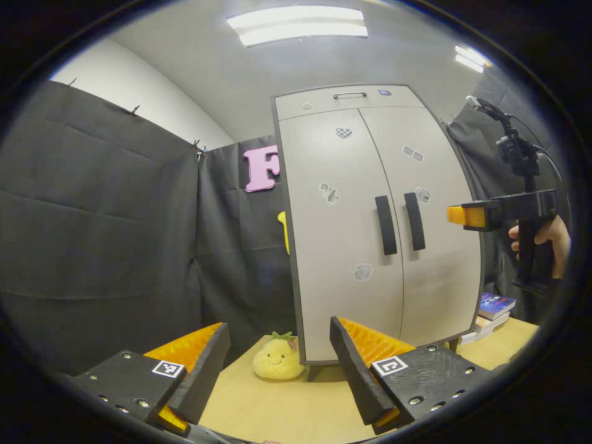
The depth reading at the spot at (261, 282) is 1168 millimetres.
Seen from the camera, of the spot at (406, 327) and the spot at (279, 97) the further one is the spot at (279, 97).
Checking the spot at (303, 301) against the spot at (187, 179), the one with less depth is the spot at (303, 301).
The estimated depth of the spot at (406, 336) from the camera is 434 millimetres.
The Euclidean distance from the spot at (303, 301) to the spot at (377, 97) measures 855 millimetres.
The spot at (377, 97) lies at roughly 572 millimetres from the camera.
